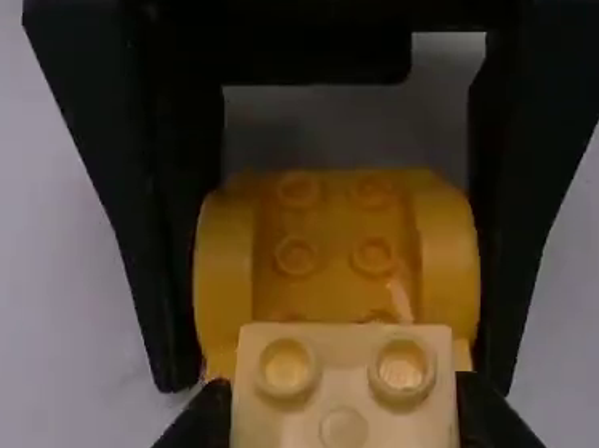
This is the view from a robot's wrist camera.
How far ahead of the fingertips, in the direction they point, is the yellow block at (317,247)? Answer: About 3.1 cm.
